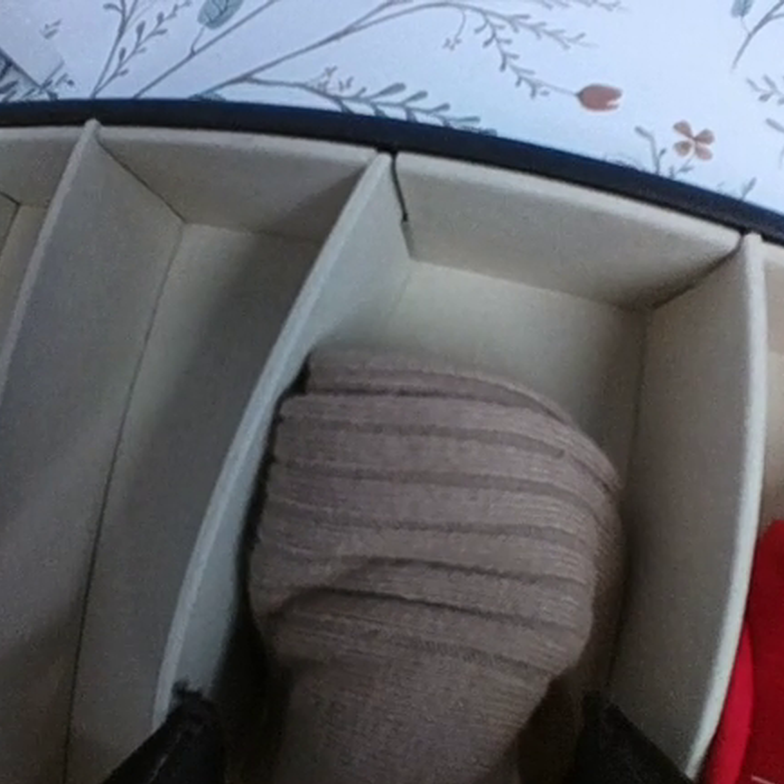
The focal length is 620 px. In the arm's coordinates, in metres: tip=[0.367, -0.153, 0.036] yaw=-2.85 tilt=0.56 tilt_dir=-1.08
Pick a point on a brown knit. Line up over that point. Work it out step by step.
Brown knit: at (438, 542)
Going straight down, the gripper lands at: (411, 689)
Offset right in the picture ≈ 0.008 m
Offset up in the picture ≈ 0.035 m
Picture right, in the arm's axes = (cos(yaw), sin(yaw)) = (cos(-2.85), sin(-2.85)) = (-0.958, -0.287)
Picture up, in the arm's axes = (-sin(yaw), cos(yaw)) = (0.287, -0.958)
Move = offset right × picture right + offset up × picture up = 0.008 × (-0.958, -0.287) + 0.035 × (0.287, -0.958) = (0.002, -0.036) m
Target = tip + move = (0.367, -0.153) + (0.002, -0.036) = (0.369, -0.189) m
Distance to move = √(0.002² + (-0.036)²) = 0.036 m
Lined up before the move (within 0.02 m)? 0.036 ≥ 0.02, so no
